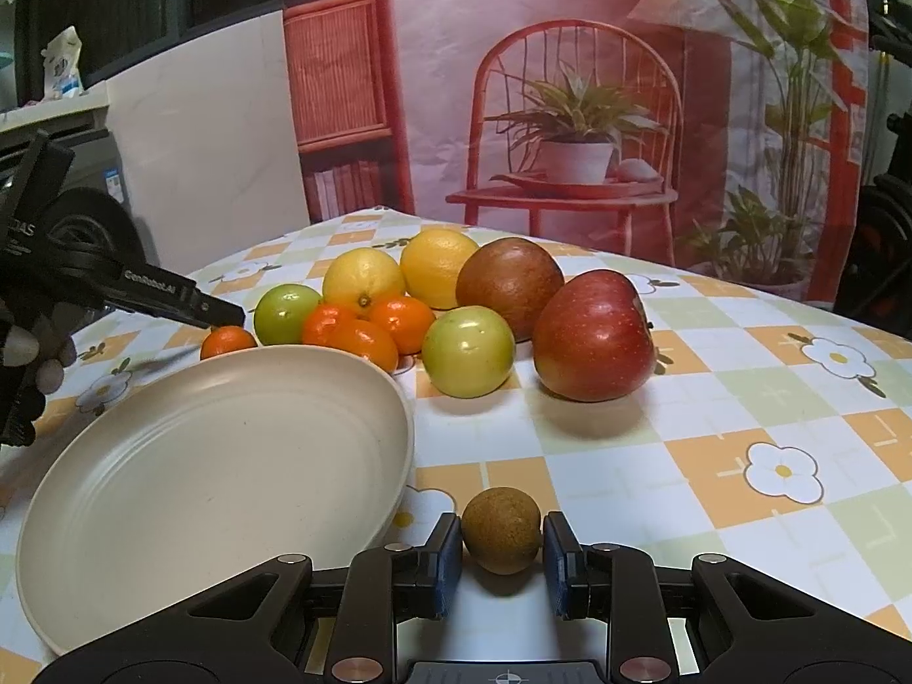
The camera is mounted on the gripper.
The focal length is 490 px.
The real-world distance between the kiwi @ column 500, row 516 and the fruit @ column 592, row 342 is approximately 100 mm.
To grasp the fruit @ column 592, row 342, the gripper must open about 55 mm.
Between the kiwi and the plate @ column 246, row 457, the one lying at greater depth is the plate.
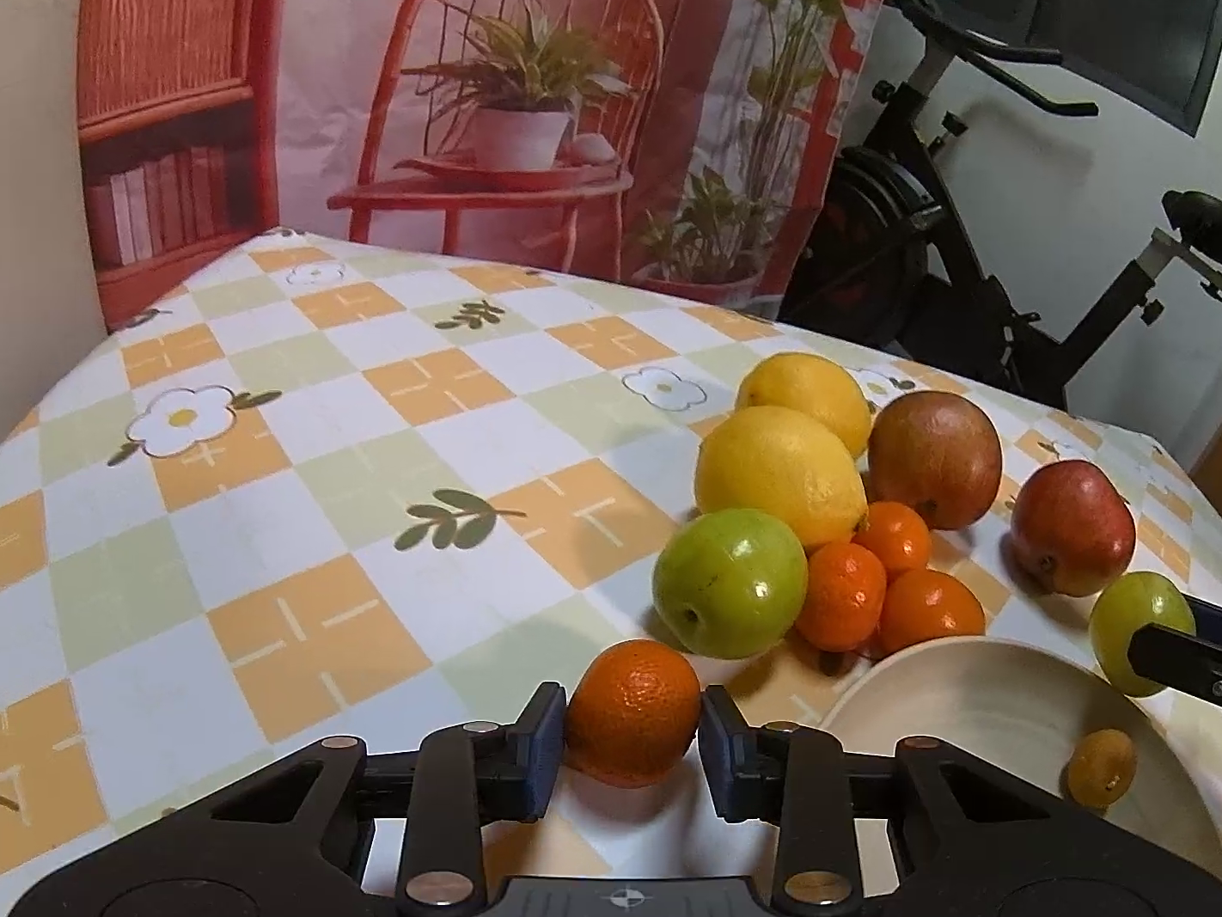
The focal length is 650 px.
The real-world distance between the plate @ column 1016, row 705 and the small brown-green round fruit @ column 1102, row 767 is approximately 42 mm.
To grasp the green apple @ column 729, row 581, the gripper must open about 48 mm.
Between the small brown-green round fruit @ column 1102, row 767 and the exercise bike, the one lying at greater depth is the exercise bike.
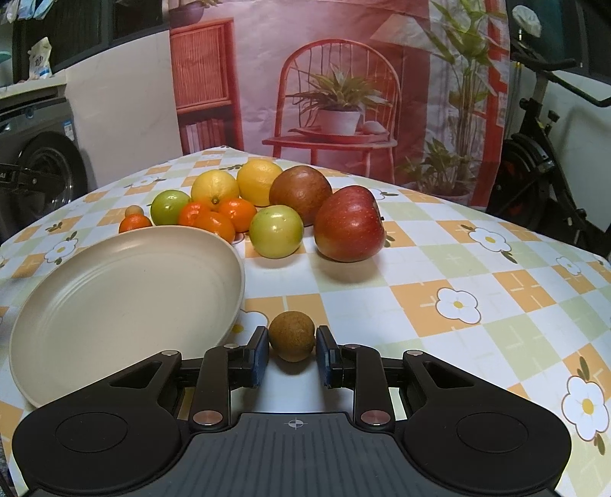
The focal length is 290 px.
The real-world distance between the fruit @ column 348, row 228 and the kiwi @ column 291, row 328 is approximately 100 mm.
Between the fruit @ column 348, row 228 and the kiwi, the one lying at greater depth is the fruit.
